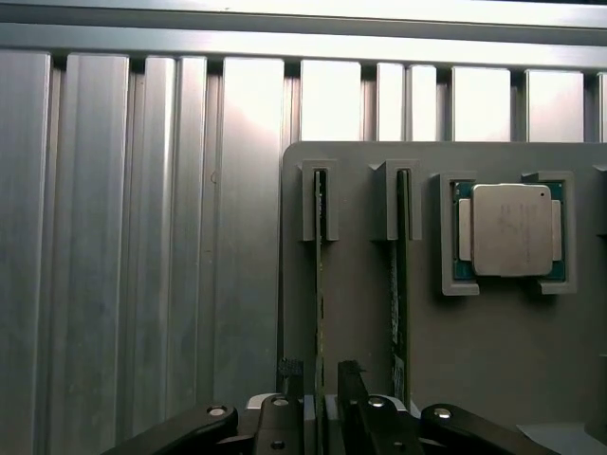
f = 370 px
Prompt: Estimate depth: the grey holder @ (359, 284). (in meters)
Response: About 0.181 meters.

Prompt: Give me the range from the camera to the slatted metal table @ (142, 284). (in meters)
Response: About 0.186 meters.

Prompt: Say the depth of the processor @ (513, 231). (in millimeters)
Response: About 170 millimeters.

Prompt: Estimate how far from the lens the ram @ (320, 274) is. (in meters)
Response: About 0.162 meters.

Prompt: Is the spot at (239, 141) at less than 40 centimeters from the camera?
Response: Yes.

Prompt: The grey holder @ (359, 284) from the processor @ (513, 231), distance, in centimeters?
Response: About 7.5 centimeters.

